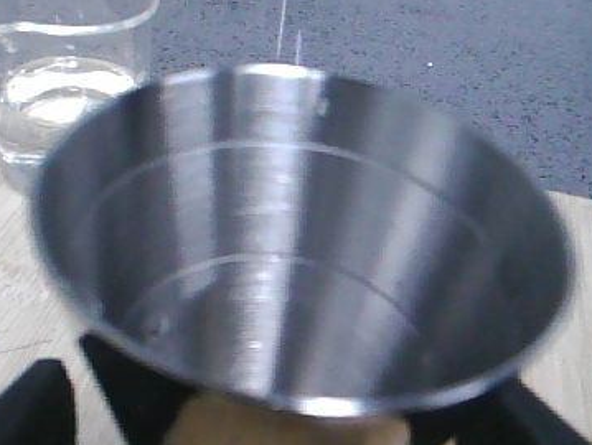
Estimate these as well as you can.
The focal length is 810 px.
Q: Which has the lower depth value, the spot at pixel [137, 5] or the spot at pixel [307, 290]? Tell me briefly.
A: The spot at pixel [307, 290] is nearer the lens.
Q: I'm wondering how far the spot at pixel [503, 224] is from the spot at pixel [304, 88]. Tell me briefly.
A: My estimate is 2.9 cm.
Q: Please tell me the depth of the spot at pixel [71, 279] as seen from the camera. Tell me briefly.
A: Around 8.3 cm.
Q: What distance separates the spot at pixel [429, 289] from the camera? Tell me briefly.
A: About 9.5 cm.
Q: How far from the spot at pixel [429, 289] is the spot at pixel [307, 290]? Tell me briefly.
A: Estimated: 1.7 cm.
Q: What is the distance between the camera and the spot at pixel [508, 159]? Tell me briefly.
A: I'd estimate 9.0 cm.
Q: Please tell me the depth of the spot at pixel [304, 88] as seen from the camera. Tell me briefly.
A: About 9.7 cm.
Q: Need depth of the spot at pixel [503, 224] from the camera. Tell me briefly.
A: Depth: 8.6 cm.
